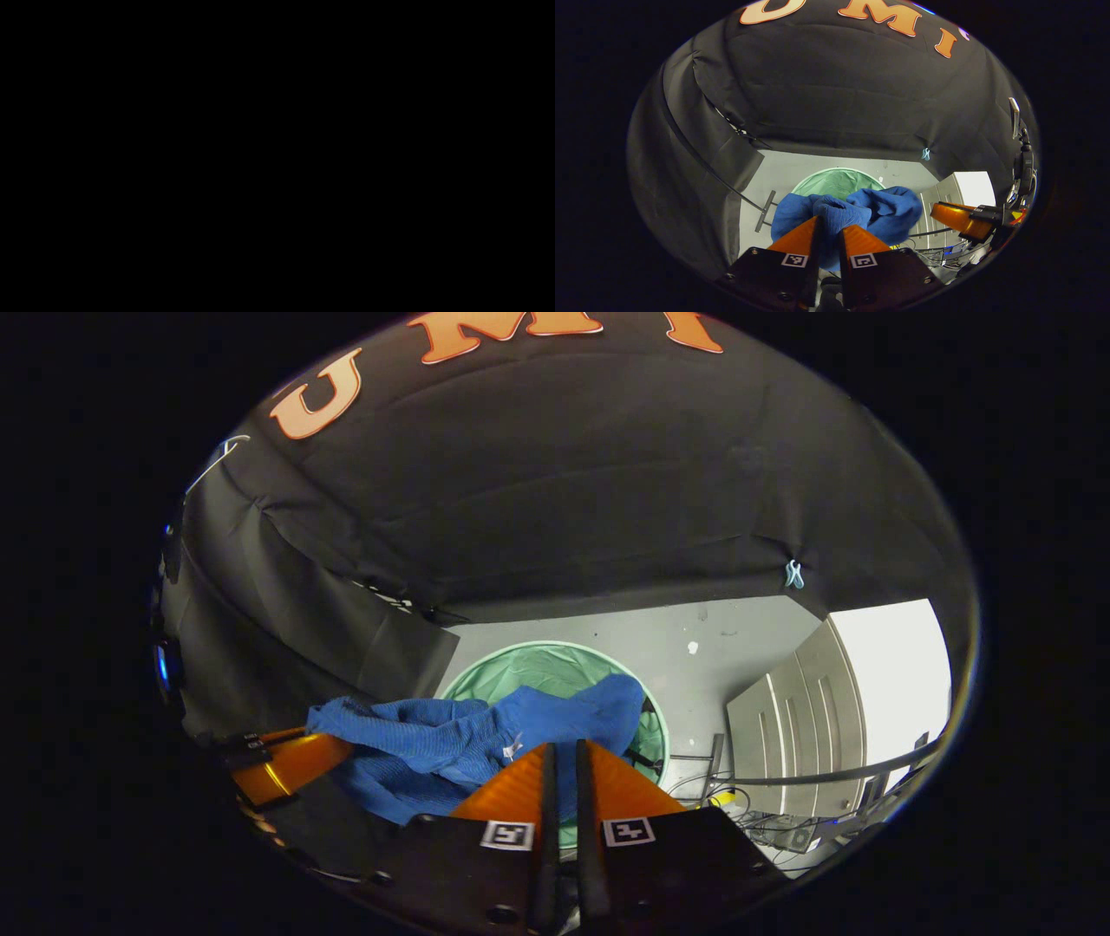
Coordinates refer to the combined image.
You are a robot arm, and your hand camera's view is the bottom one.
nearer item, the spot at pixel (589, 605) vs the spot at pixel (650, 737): spot at pixel (650, 737)
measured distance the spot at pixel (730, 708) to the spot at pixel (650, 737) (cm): 49.6
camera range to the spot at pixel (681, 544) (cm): 82.3
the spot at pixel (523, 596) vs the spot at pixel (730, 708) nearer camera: spot at pixel (730, 708)
